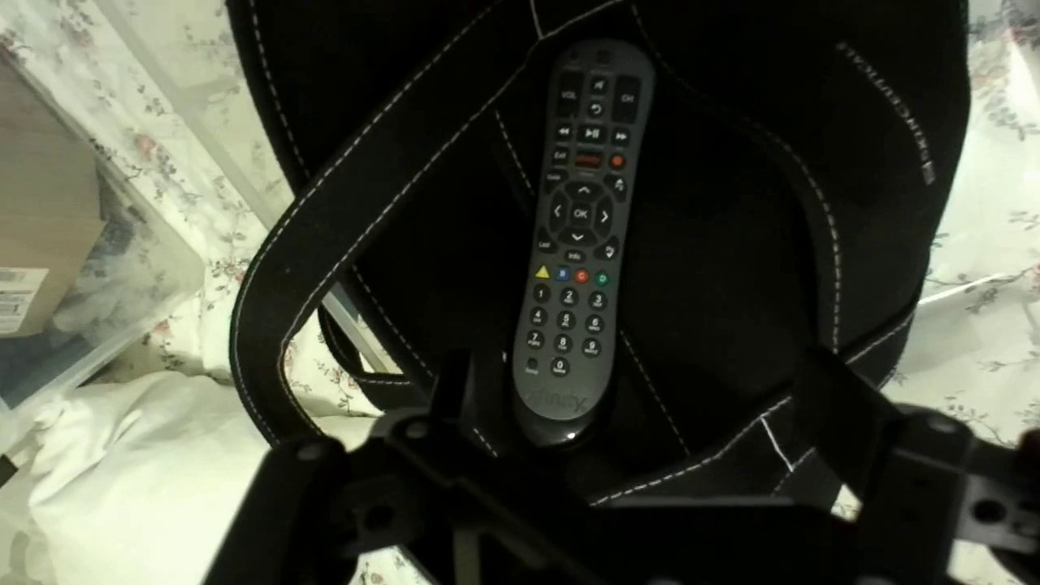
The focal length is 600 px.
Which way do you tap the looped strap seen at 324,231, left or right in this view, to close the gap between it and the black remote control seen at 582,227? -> Right.
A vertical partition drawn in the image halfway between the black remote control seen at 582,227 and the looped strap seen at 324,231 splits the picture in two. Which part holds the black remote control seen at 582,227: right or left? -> Right.
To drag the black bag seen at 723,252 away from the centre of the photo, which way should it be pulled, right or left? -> Right.
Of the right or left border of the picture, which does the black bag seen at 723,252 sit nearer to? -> Right.
